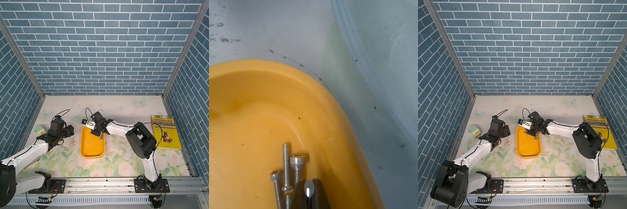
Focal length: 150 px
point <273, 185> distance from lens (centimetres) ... 13
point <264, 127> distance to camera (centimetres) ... 13
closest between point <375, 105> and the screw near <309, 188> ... screw near <309, 188>
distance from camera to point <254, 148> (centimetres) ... 13
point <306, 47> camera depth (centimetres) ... 16
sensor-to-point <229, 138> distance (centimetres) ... 12
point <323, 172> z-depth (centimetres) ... 13
